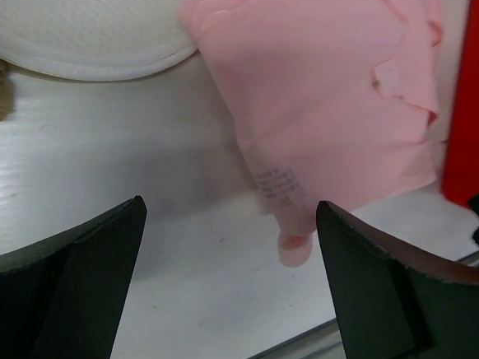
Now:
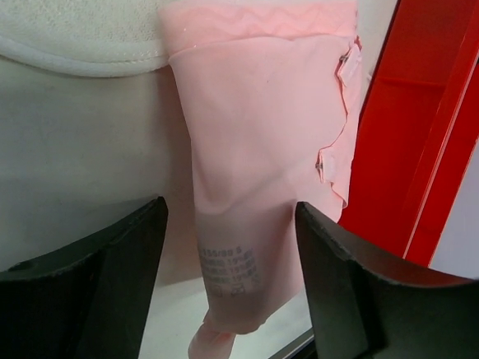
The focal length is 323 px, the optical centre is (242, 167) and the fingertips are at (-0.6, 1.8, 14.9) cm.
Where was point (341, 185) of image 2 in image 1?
[419, 96]
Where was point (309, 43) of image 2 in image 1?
out of view
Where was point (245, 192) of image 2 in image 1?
[271, 125]
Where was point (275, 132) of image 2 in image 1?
[294, 70]
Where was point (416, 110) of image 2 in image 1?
out of view
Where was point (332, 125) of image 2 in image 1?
[387, 38]
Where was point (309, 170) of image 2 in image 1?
[360, 90]
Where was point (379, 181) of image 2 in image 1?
out of view
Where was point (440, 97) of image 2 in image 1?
out of view
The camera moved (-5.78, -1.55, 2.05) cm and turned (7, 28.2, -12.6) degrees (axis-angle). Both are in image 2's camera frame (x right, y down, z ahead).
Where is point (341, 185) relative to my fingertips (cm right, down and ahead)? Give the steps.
Same point in image 1: (419, 96)
Lens distortion: small
Without the rotation = (419, 96) rotated by (-7, -28.2, 12.6) degrees = (250, 162)
Shift in x = 250 - 341 = -91 px
Pixels from centre = 250 - 242 = 8 px
Depth = (focal length · move right - pixels from centre · move ahead) / shift = (323 · (-5.78) - 8 · 2.05) / (-91) = (-1866.94 - 16.4) / (-91) = -1883.34 / (-91) = 20.7 cm
Right of the camera = (x - centre x) · depth / focal length = (341 - 242) · 20.7 / 323 = 6.3 cm
Down from the camera = (y - centre y) · depth / focal length = (185 - 167) · 20.7 / 323 = 1.2 cm
From the fingertips = (right, down, depth) - fingertips = (6.3, 1.2, 20.7) - (-0.6, 1.8, 14.9) = (6.9, -0.6, 5.8) cm
Between the fingers? no
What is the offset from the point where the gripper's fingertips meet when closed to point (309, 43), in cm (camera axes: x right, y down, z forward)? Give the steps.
Same point in image 1: out of view, so can't triangulate
Depth by eye ≈ 14.4 cm
Right of the camera = (x - centre x) · depth / focal length = (309 - 242) · 14.4 / 323 = 3.0 cm
Down from the camera = (y - centre y) · depth / focal length = (43 - 167) · 14.4 / 323 = -5.5 cm
From the fingertips = (right, down, depth) - fingertips = (3.0, -5.5, 14.4) - (-0.6, 1.8, 14.9) = (3.6, -7.3, -0.5) cm
Between the fingers? no
